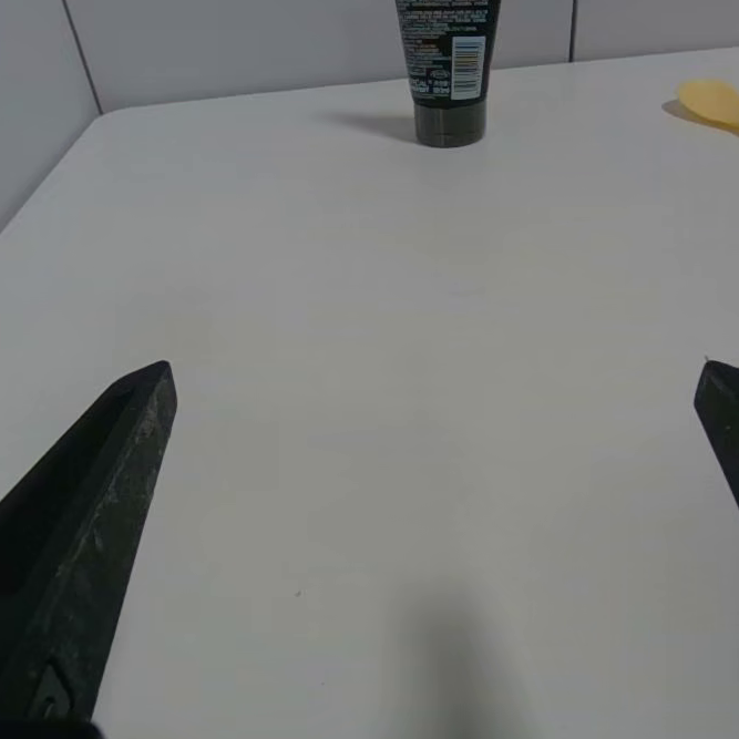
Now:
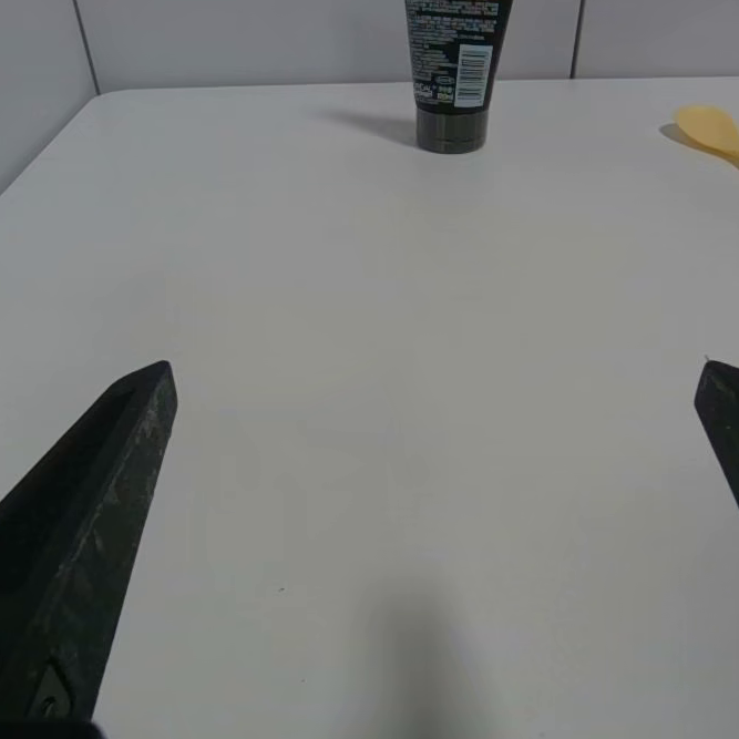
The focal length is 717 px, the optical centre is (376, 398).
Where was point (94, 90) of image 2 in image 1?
[97, 109]
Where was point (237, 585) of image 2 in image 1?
[254, 592]
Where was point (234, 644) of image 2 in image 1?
[253, 650]
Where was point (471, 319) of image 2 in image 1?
[477, 312]
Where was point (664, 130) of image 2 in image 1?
[666, 106]
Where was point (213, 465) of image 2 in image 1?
[226, 474]
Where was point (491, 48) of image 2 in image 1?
[484, 38]
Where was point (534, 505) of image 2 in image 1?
[548, 495]
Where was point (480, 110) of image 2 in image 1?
[477, 101]
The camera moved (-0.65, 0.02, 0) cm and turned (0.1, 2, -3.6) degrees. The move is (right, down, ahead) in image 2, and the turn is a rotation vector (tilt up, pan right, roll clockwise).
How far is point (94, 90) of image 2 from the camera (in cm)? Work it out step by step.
Same point in image 1: (97, 109)
Lens distortion: small
With the camera's turn undone = (97, 109) rotated by (-0.1, -2, 3.6) degrees = (87, 88)
Disparity in x = 87 - 94 = -7 px, too small to triangulate
Depth ≈ 60.3 cm
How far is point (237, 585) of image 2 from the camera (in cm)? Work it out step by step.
Same point in image 1: (254, 592)
Lens distortion: small
With the camera's turn undone = (254, 592) rotated by (-0.1, -2, 3.6) degrees = (216, 586)
Disparity in x = 216 - 237 = -21 px
Pixels from centre = 216 - 376 = -160 px
Depth = (focal length × move right - pixels from centre × move ahead) / disparity = (717 × (-0.65) - (-160) × 0) / (-21) = (-466.05 - 0) / (-21) = -466.05 / (-21) = 22.2 cm
